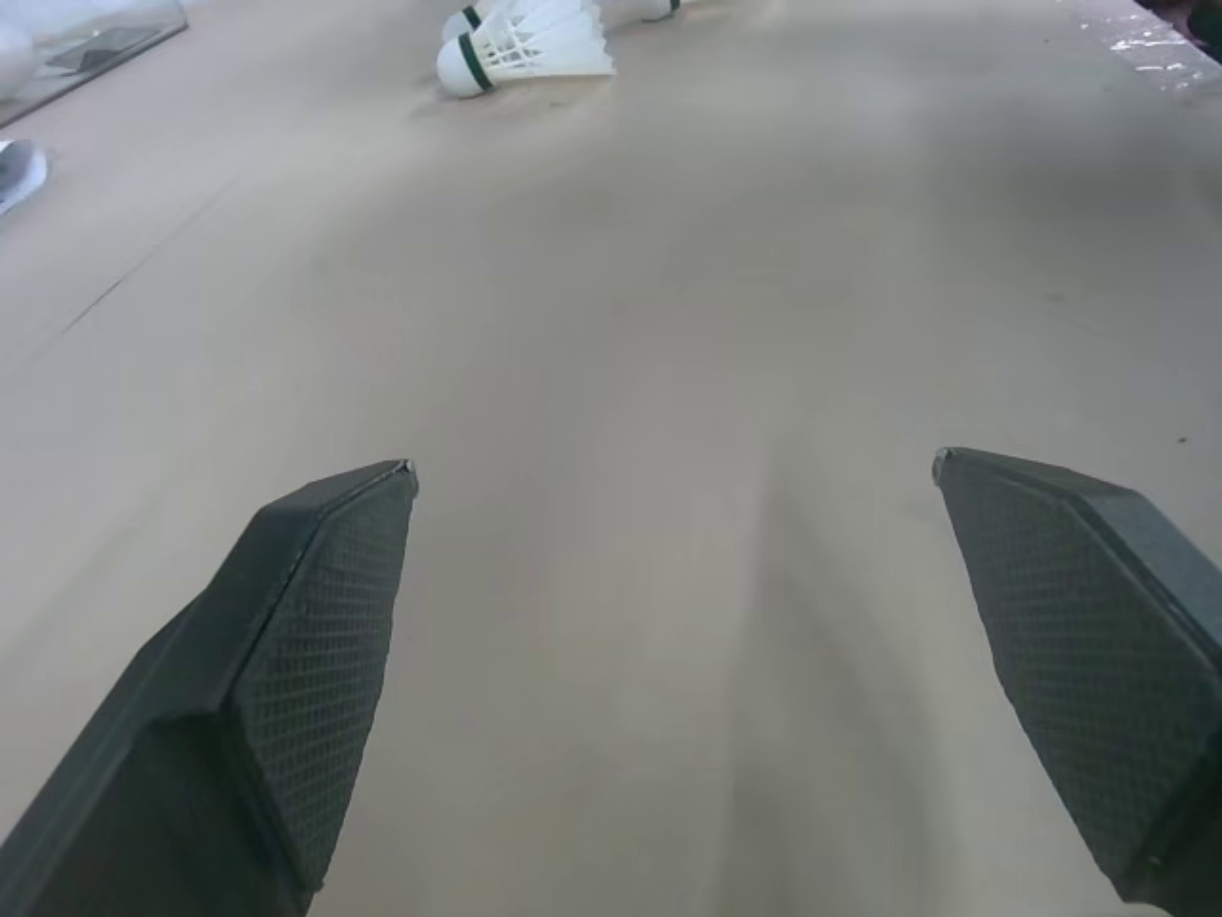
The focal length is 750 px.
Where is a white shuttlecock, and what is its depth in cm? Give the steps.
Location: (527, 39)
Edges: (439, 55), (603, 30)
Size in the image = sqrt((603 - 439)^2 + (55 - 30)^2) = 166 px
Physical size ≈ 7.3 cm
Distance from the camera = focal length * physical size / size in the image = 750 * 7.3 / 166 = 33.0 cm
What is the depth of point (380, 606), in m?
0.09
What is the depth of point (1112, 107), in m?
0.28
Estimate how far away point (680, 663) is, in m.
0.13
